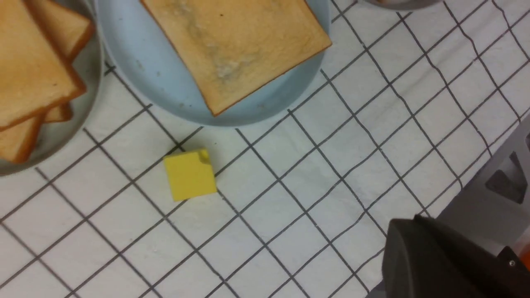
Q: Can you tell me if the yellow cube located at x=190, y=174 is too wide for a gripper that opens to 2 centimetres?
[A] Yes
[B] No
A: [A] Yes
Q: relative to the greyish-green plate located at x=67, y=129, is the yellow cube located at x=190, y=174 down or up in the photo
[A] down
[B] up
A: [A] down
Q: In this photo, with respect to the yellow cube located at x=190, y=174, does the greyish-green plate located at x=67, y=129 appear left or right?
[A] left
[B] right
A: [A] left
